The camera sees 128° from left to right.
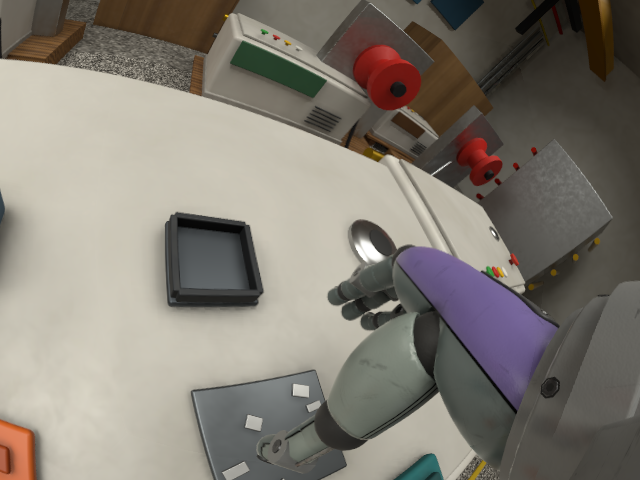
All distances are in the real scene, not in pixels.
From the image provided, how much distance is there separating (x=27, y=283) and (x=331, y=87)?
205.6 cm

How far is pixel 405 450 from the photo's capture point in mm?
296

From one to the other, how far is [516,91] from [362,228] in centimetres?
646.3

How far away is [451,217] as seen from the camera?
48.21 inches

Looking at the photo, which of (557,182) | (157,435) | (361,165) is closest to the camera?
(157,435)

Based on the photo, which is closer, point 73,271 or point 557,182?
point 73,271

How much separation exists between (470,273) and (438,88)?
4124 mm

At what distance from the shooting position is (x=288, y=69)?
1612 mm

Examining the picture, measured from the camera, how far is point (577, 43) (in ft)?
10.350

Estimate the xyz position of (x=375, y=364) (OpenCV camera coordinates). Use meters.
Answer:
(0.016, 0.036, 0.077)

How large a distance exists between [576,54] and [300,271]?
7.106 meters

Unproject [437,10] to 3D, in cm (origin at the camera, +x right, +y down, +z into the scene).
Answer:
(180.9, -353.3, 314.4)

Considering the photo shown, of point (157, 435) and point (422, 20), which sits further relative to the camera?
point (422, 20)

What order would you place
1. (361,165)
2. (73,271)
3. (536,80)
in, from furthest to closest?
(536,80) > (361,165) > (73,271)

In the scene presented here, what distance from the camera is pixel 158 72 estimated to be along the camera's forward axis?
169.6 cm

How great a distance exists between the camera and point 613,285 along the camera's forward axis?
2934mm

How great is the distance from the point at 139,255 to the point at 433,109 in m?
4.271

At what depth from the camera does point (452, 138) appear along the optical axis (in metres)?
2.701

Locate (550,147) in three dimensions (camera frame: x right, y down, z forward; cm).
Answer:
(302.0, -121.2, 275.7)

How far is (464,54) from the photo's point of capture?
395.3 centimetres

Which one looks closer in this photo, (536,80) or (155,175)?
(155,175)

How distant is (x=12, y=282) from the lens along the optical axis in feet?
0.479

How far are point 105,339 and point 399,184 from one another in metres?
1.179
